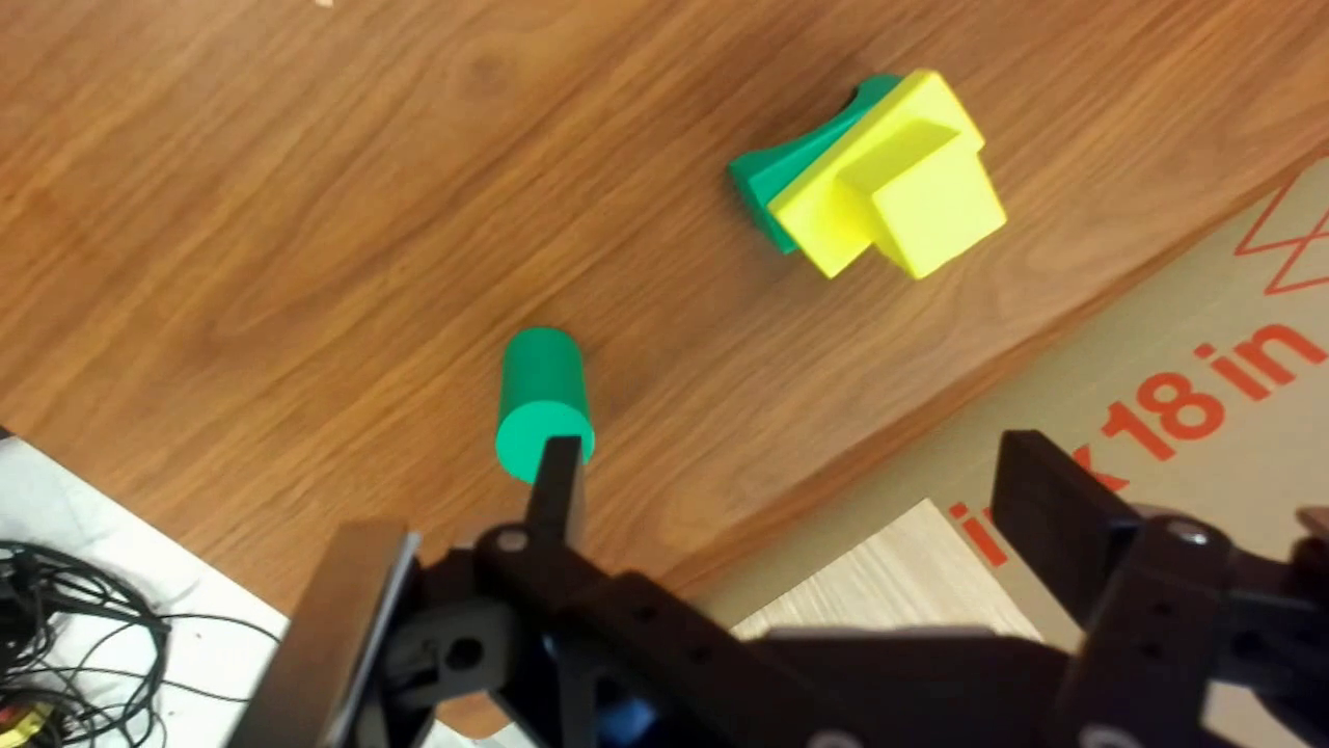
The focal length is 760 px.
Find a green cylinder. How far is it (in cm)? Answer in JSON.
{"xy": [542, 375], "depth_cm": 24.2}
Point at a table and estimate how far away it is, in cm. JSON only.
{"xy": [313, 239], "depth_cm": 25.4}
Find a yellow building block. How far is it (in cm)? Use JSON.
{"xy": [940, 212], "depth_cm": 20.5}
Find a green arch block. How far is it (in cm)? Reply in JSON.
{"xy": [774, 171], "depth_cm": 23.8}
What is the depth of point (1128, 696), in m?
0.076
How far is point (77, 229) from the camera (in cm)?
24.2
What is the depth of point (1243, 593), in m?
0.111
